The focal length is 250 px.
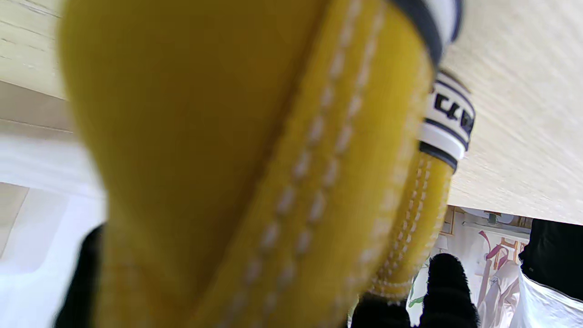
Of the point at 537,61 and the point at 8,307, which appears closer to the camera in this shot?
the point at 537,61

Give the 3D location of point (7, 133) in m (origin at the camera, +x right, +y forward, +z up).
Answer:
(-0.473, 0.401, 0.057)

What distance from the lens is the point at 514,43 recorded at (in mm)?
64

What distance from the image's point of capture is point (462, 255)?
3.968 ft

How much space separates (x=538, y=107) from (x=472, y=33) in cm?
5.1

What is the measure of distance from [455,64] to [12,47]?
29.3cm

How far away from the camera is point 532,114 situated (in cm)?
9.4

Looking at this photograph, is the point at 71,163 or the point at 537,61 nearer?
the point at 537,61

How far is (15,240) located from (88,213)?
10.3 cm

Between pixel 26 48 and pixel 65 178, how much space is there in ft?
1.136

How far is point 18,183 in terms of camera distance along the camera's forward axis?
40.7 centimetres

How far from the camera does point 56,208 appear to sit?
427 mm

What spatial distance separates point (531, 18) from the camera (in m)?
0.056

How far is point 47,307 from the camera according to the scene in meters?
0.413

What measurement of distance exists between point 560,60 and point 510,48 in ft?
0.046

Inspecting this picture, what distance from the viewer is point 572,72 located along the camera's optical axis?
6.8cm

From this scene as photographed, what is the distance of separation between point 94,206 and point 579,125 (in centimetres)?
60.1

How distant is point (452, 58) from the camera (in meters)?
0.074

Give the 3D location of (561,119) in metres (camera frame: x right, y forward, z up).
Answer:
(0.102, 0.092, 0.018)

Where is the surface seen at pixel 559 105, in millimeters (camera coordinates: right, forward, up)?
(92, 85, 22)
